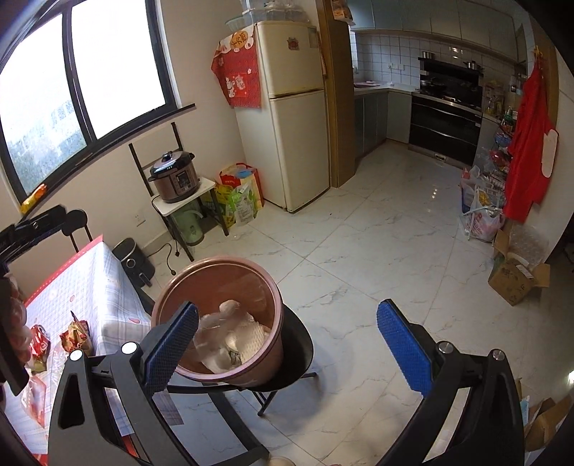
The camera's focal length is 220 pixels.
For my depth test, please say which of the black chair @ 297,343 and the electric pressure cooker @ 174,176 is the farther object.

The electric pressure cooker sits farther back.

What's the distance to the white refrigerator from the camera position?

Somewhere near 128.9 cm.

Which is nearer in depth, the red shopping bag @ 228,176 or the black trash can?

It's the black trash can.

